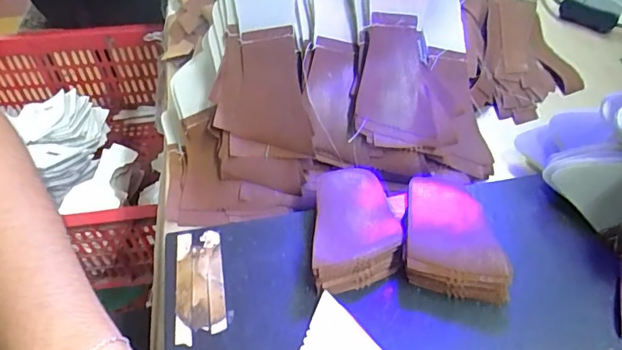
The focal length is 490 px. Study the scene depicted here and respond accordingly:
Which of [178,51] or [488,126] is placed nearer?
[488,126]

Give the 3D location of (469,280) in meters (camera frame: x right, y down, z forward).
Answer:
(0.098, 0.066, 0.305)

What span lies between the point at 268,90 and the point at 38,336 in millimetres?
230

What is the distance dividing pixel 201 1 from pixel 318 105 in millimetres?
240

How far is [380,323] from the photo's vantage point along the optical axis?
1.007 ft

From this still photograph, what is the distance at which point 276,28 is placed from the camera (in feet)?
1.241

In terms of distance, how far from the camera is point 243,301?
32.3cm

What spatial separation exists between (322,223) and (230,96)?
0.441 feet

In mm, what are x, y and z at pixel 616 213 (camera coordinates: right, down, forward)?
(212, 27, 341)

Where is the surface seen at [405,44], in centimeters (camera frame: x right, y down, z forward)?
(7.5, -10.2, 38.7)

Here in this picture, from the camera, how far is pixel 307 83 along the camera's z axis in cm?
38.1

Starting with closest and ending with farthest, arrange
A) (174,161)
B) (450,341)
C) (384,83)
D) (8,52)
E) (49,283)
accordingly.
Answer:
(49,283), (450,341), (384,83), (174,161), (8,52)

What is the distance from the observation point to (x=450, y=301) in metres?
0.318

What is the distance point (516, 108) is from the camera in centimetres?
46.5

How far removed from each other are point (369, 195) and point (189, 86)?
8.06 inches

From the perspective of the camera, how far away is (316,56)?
1.254 ft

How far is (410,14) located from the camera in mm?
389

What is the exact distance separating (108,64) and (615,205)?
0.843 metres

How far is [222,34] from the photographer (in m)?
0.393

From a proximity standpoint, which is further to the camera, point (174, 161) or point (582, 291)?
point (174, 161)

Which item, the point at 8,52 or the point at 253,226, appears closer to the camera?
the point at 253,226

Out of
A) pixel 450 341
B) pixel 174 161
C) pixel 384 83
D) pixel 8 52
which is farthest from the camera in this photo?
pixel 8 52

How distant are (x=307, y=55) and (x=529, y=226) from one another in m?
0.208
